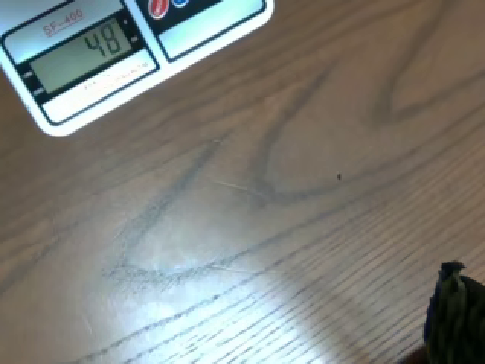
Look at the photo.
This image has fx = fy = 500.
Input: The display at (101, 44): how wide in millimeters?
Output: 20 millimetres
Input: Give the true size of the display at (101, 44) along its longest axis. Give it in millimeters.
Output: 52 millimetres
